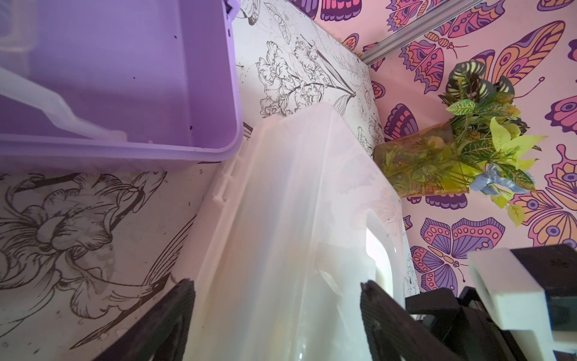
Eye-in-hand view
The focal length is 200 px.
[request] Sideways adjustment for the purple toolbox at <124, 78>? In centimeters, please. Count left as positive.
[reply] 12.4
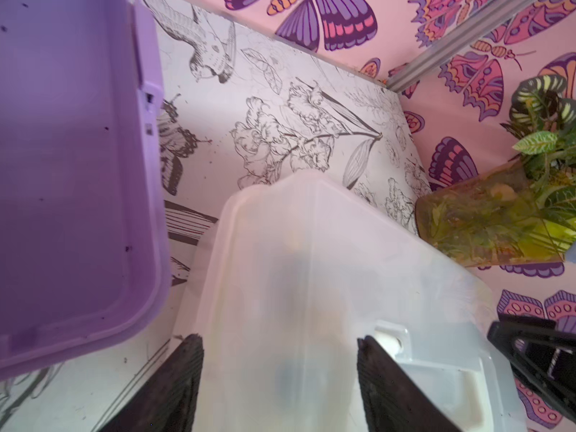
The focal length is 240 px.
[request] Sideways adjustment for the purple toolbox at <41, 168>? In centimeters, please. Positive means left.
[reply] 15.3
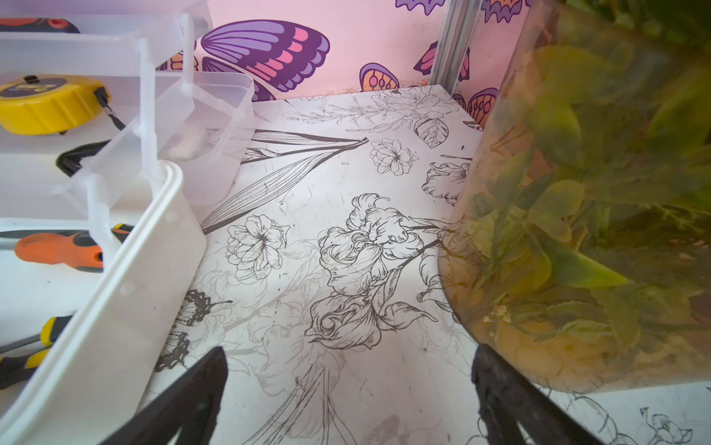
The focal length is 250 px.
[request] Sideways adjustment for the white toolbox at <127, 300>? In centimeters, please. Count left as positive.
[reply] 11.6
